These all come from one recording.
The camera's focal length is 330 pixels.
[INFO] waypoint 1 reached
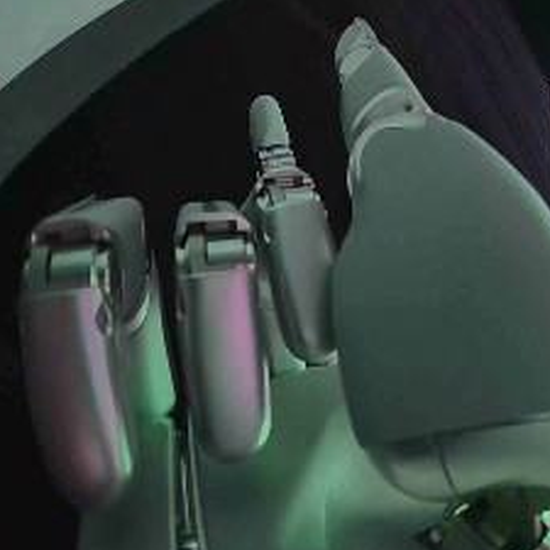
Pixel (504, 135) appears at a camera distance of one hundred twenty-seven centimetres.
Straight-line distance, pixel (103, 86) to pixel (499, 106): one hundred seventy-one centimetres.
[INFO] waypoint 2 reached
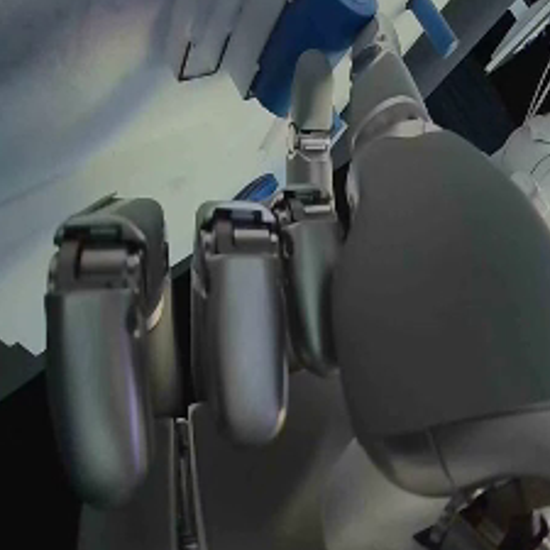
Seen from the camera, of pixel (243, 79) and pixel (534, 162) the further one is pixel (534, 162).
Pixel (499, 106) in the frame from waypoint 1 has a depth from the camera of one hundred twenty-eight centimetres.
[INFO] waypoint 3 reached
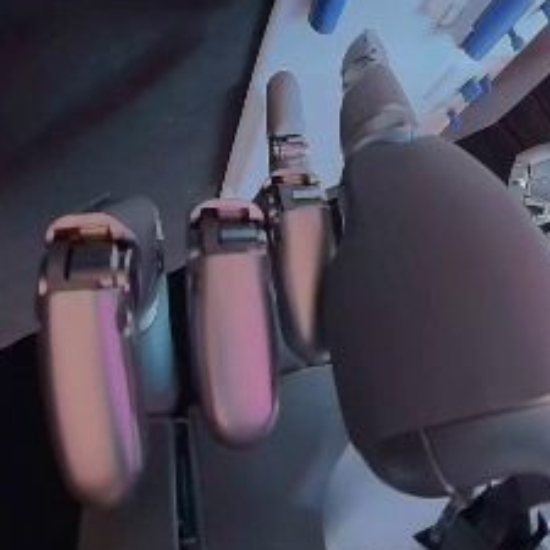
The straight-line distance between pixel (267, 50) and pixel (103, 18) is eight centimetres.
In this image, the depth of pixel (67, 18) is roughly nine centimetres.
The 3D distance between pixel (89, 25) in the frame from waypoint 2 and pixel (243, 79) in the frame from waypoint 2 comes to seven centimetres.
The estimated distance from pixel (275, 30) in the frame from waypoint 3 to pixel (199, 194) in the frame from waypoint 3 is fifteen centimetres.
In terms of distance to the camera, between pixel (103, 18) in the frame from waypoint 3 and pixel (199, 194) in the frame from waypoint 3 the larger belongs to pixel (199, 194) in the frame from waypoint 3.
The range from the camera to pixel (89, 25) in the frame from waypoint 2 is nine centimetres.
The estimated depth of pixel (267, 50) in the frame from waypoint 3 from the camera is fifteen centimetres.
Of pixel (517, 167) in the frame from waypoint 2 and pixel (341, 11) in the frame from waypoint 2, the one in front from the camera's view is pixel (341, 11) in the frame from waypoint 2.
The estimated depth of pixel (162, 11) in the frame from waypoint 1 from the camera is twenty-seven centimetres.
